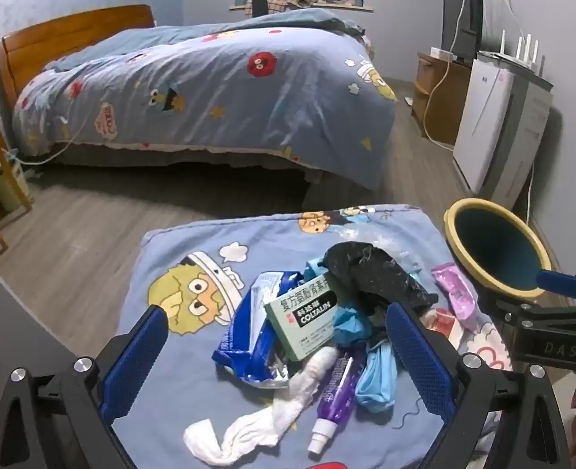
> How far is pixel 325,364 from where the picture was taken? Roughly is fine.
About 26 cm.
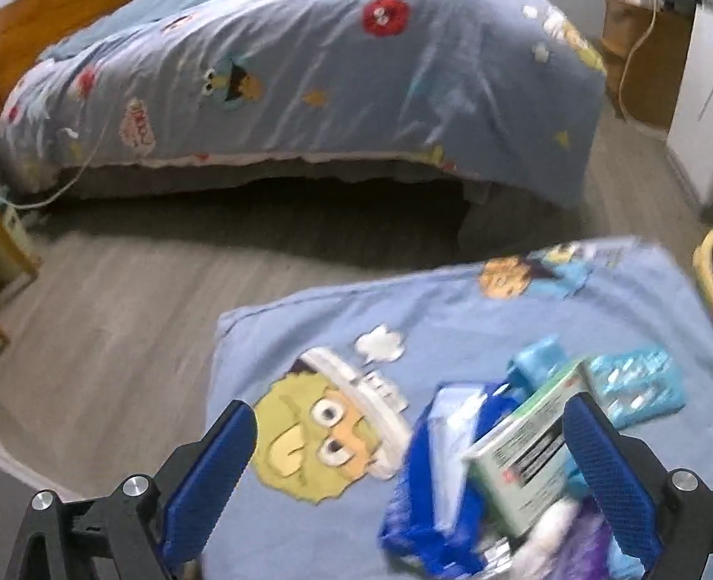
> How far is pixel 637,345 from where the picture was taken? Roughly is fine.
About 30 cm.
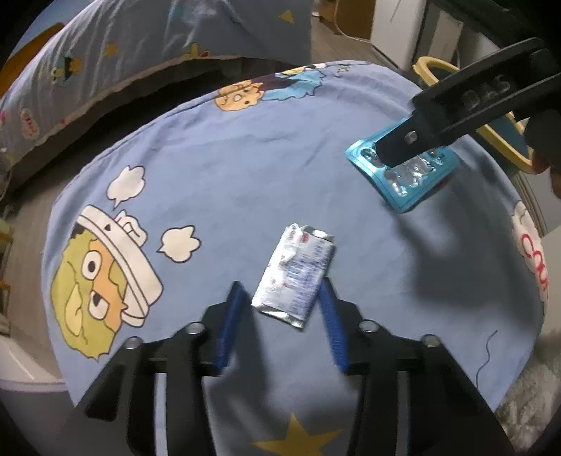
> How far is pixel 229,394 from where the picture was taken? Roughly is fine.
About 10 cm.
